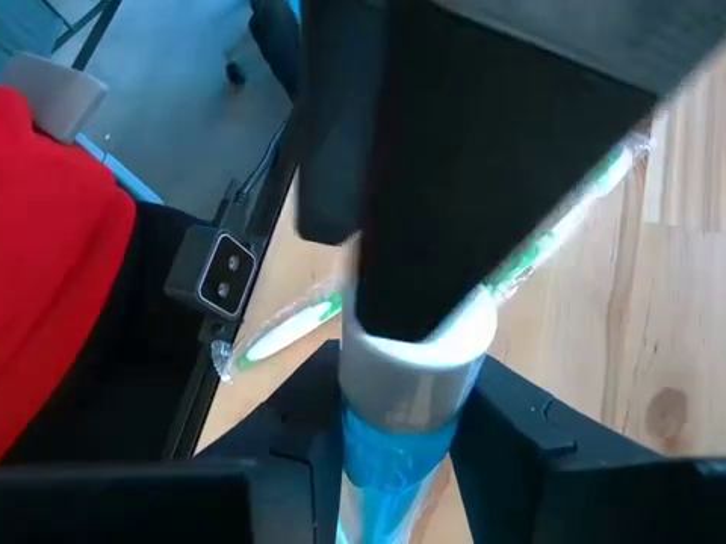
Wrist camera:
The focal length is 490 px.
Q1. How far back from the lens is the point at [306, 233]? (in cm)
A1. 11.0

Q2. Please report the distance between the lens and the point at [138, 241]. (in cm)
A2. 60.8

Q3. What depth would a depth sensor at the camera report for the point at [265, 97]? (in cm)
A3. 149.0

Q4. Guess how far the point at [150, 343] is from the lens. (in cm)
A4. 57.7

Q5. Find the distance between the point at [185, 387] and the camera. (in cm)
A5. 31.3

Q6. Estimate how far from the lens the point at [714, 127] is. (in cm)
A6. 29.7

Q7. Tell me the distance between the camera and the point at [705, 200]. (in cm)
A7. 28.3

